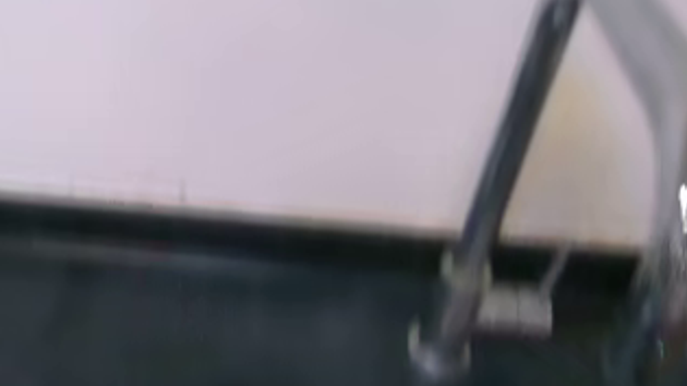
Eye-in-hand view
The camera is separated from the chrome tap @ x=517, y=114 by 43.1 cm.
The distance between the camera and point x=286, y=129 comes out to 55.7 cm.
In this image, the depth of point x=278, y=3 is roughly 48.9 cm.
Looking through the camera, point x=107, y=343 is about 54.9 cm away.
From the viewpoint of this photo, point x=413, y=293 is 62.6 cm away.
Going straight from point x=507, y=271 to the chrome tap @ x=517, y=114 covers 23.2 cm.
